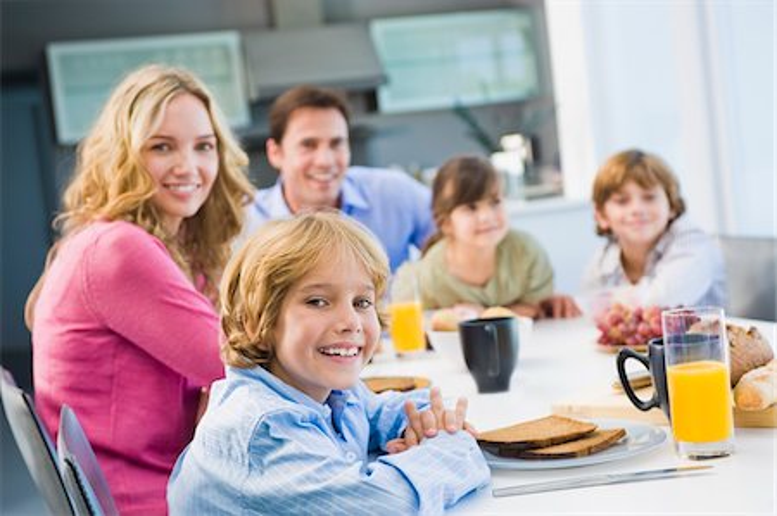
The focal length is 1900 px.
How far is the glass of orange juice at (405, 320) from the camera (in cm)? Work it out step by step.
Edge pixels: (410, 274), (421, 352)
Real size ~ 11.7 cm
Size in the image = sqrt((421 - 410)**2 + (352 - 274)**2) = 79 px
Distance from the camera = focal length * real size / size in the image = 1900 * 11.7 / 79 = 281.4 cm
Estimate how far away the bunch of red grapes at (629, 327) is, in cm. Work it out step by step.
Edge pixels: (595, 323), (661, 323)
Real size ~ 9.0 cm
Size in the image = 661 - 595 = 66 px
Distance from the camera = focal length * real size / size in the image = 1900 * 9.0 / 66 = 259.1 cm
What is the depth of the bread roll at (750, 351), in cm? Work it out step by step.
Edge pixels: (733, 323), (733, 387)
Real size ~ 7.0 cm
Size in the image = 387 - 323 = 64 px
Distance from the camera = focal length * real size / size in the image = 1900 * 7.0 / 64 = 207.8 cm
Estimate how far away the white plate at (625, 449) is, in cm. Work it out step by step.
Edge pixels: (488, 464), (663, 429)
Real size ~ 18.4 cm
Size in the image = sqrt((663 - 488)**2 + (464 - 429)**2) = 178 px
Distance from the camera = focal length * real size / size in the image = 1900 * 18.4 / 178 = 196.4 cm
